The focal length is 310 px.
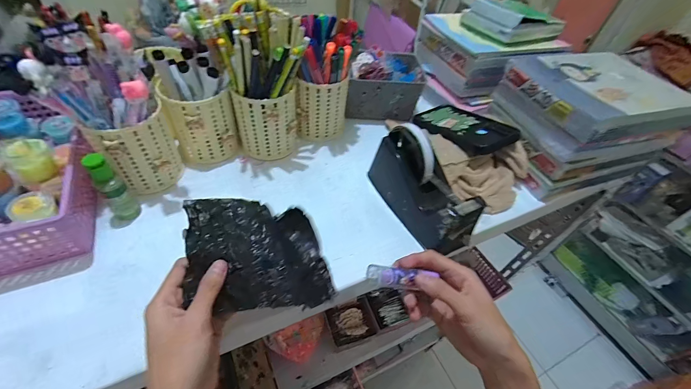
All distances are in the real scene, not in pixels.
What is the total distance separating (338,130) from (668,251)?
1.47 m

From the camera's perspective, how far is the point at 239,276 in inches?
10.28

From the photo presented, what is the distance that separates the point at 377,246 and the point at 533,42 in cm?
45.0

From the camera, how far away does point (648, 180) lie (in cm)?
114.3

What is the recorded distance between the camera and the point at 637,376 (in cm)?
131.1

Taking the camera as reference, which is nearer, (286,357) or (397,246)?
(397,246)

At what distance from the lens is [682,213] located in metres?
1.09

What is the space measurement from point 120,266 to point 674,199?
1616 millimetres

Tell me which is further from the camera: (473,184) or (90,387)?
(473,184)

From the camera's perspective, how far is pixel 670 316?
47.37 inches

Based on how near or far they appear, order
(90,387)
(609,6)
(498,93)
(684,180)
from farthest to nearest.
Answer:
(609,6), (684,180), (498,93), (90,387)

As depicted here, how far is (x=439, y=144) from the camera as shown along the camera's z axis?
448mm

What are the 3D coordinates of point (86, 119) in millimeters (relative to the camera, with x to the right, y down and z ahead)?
(-261, -76, 309)

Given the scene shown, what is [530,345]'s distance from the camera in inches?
65.36

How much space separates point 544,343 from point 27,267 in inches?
80.20

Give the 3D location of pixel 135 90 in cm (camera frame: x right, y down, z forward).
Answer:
(-19.3, -9.6, 28.2)

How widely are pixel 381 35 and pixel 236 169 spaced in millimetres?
1817

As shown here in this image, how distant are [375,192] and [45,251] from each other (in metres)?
0.37

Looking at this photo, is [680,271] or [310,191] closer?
[310,191]

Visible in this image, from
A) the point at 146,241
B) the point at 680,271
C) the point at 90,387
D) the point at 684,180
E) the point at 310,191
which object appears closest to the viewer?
the point at 90,387

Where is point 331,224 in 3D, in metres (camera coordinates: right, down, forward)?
(-0.019, 0.039, 0.394)

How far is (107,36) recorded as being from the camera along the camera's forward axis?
0.30 metres

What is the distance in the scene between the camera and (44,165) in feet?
1.11
